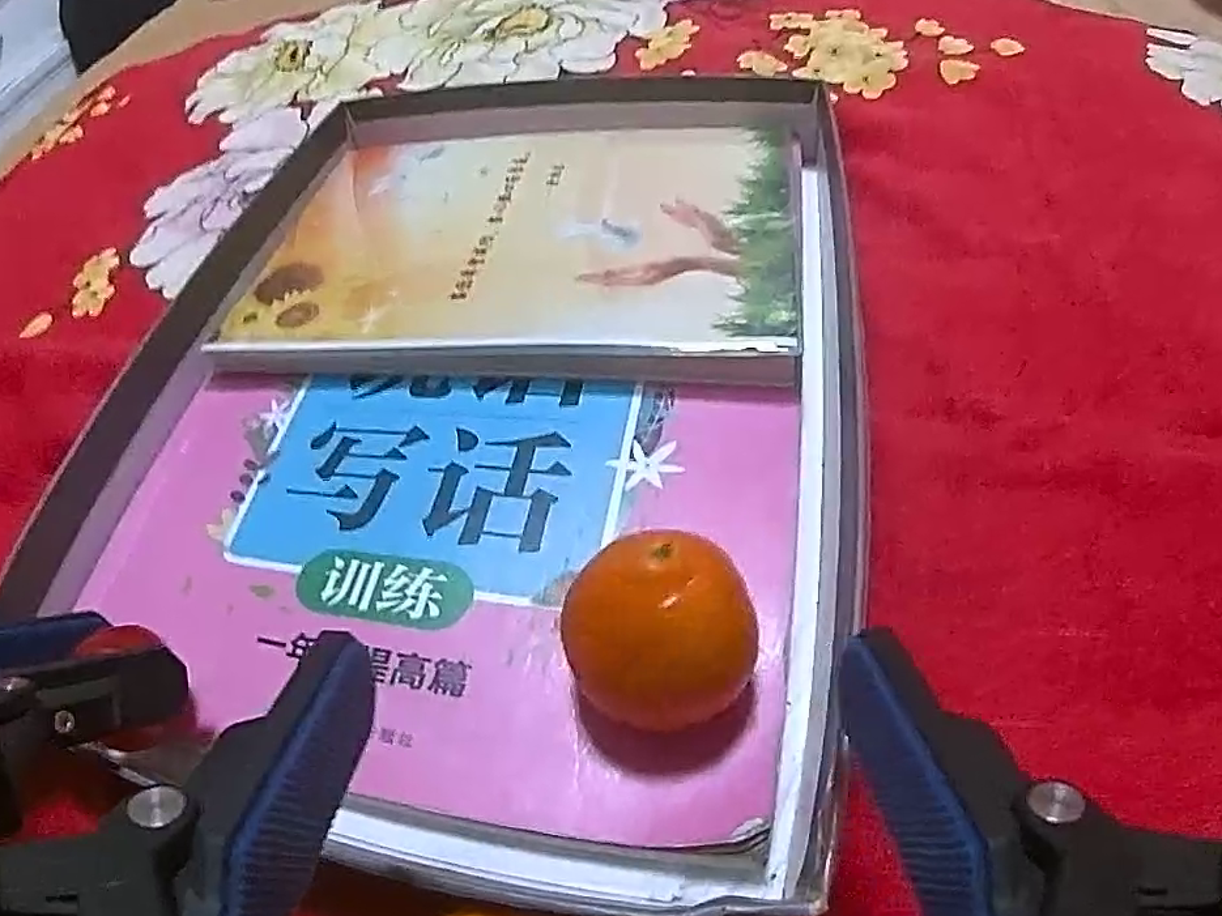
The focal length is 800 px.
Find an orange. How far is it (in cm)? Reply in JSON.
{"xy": [660, 627], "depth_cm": 14.9}
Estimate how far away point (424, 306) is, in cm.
26.0
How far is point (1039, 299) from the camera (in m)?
0.232
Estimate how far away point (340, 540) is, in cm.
21.4
